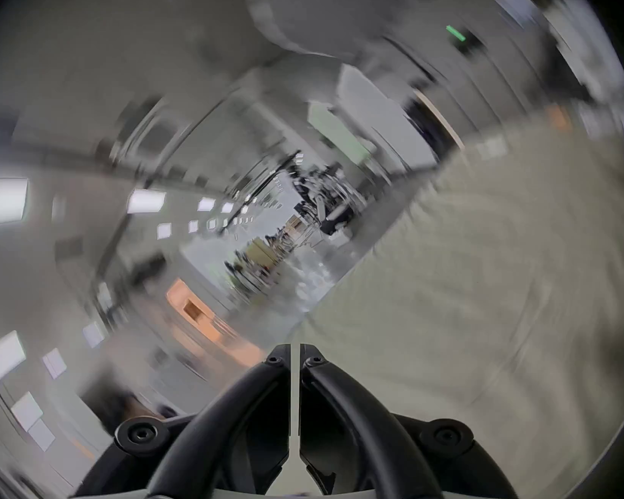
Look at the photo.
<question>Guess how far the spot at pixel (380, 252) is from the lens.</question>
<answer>31.2 inches</answer>
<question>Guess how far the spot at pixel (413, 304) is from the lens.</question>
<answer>18.3 inches</answer>
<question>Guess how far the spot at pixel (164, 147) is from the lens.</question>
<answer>111.5 inches</answer>
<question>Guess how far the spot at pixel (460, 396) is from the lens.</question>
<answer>8.8 inches</answer>
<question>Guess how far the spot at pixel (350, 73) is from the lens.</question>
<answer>84.0 inches</answer>
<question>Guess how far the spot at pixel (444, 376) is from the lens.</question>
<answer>10.8 inches</answer>
